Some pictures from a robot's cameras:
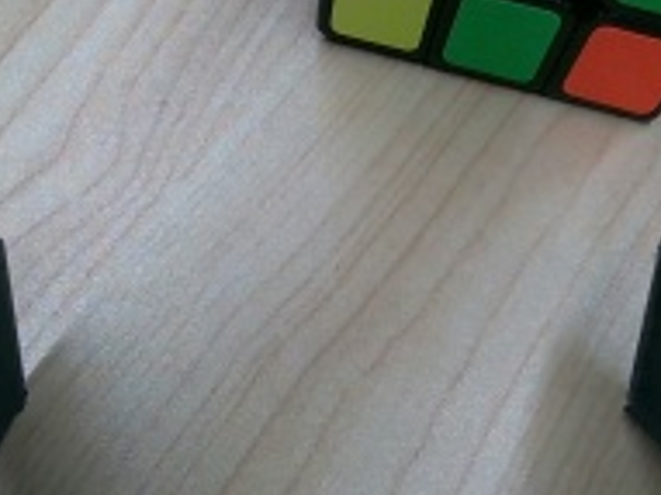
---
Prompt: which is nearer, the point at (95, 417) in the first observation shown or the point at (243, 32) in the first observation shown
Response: point at (95, 417) in the first observation shown

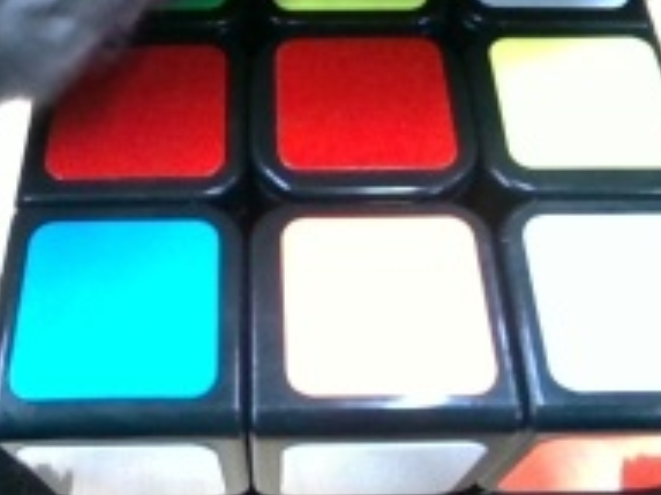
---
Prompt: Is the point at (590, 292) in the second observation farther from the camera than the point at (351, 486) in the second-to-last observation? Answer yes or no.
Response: no

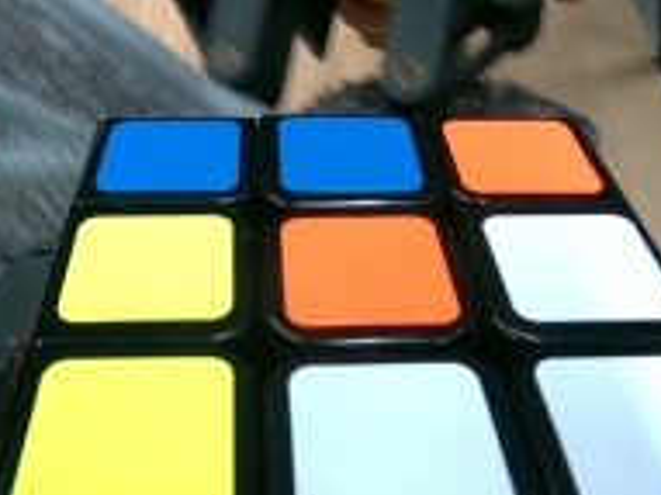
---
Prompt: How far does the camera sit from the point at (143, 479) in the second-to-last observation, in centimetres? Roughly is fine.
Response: 7

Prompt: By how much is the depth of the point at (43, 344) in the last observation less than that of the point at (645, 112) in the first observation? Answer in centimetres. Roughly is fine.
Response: 5

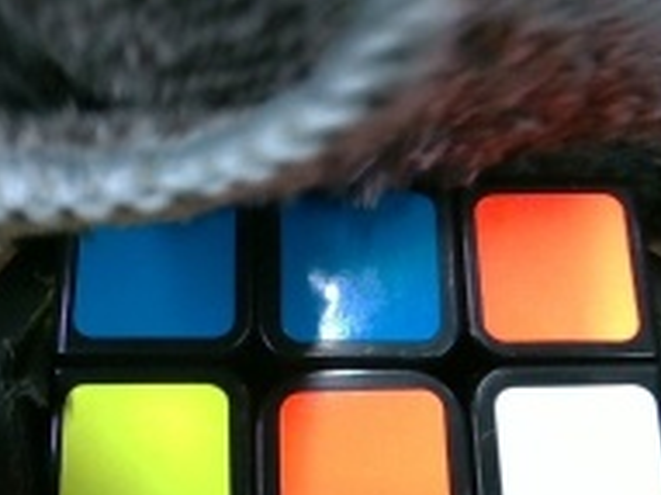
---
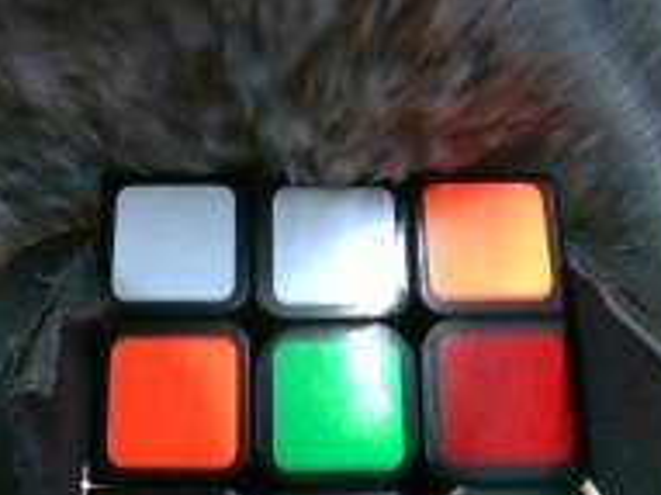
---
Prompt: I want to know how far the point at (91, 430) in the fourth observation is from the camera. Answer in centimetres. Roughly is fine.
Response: 7

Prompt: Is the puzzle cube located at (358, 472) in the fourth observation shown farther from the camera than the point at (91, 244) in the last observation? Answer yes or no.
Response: no

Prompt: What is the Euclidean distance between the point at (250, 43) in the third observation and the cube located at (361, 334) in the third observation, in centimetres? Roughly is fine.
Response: 9

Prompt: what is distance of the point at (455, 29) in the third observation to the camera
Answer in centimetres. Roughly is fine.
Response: 14

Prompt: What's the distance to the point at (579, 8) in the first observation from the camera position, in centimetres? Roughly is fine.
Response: 11

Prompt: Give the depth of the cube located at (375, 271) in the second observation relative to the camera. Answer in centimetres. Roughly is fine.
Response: 7

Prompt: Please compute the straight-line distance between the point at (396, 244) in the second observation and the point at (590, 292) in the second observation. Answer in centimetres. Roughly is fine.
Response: 2

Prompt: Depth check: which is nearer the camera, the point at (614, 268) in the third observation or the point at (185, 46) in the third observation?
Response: point at (614, 268) in the third observation

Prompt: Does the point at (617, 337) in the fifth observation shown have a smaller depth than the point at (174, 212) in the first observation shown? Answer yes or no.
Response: yes

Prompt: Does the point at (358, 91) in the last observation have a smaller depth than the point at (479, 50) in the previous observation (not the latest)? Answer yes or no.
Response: no

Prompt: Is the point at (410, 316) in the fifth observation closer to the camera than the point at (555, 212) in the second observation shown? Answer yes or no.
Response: no

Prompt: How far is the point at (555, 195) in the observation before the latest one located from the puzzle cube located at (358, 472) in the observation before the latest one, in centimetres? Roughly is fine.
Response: 4

